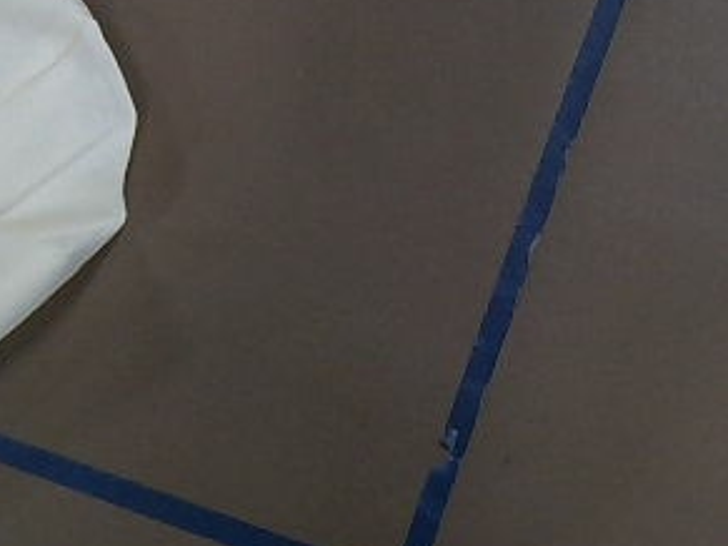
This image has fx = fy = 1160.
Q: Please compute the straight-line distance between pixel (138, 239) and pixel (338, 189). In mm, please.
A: Roughly 78 mm
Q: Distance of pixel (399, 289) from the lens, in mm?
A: Roughly 434 mm
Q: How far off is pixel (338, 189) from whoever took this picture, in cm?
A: Roughly 44.3 cm
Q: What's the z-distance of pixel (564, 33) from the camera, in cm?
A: Roughly 44.0 cm
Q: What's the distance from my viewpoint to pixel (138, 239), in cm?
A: Roughly 45.0 cm
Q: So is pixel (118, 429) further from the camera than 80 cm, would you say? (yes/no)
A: No
